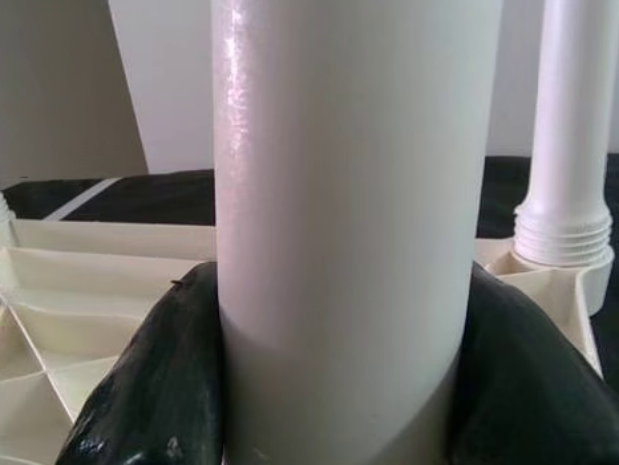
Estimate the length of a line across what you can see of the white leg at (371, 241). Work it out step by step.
Physical size ~ 3.3 cm
Edges: (218, 241), (472, 241)
Size in pixels = 472 - 218 = 254 px
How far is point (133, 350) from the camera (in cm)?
6.9
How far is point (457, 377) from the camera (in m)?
0.072
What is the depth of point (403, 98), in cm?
5.9
